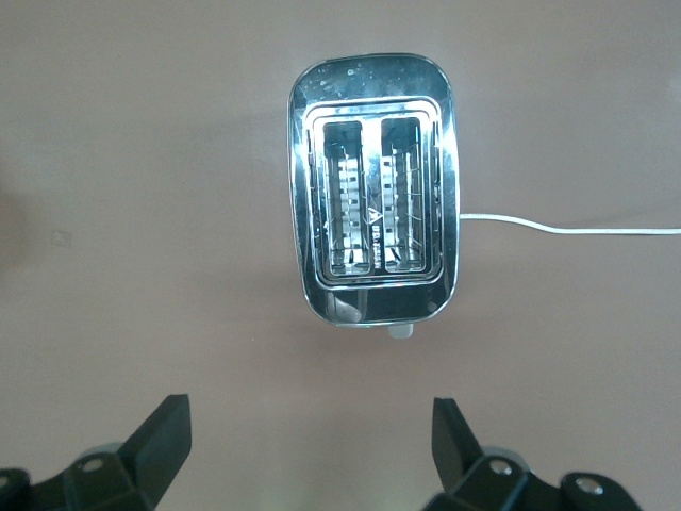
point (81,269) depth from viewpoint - 0.578 m.
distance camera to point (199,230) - 0.568 m.
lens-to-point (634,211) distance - 0.555 m.
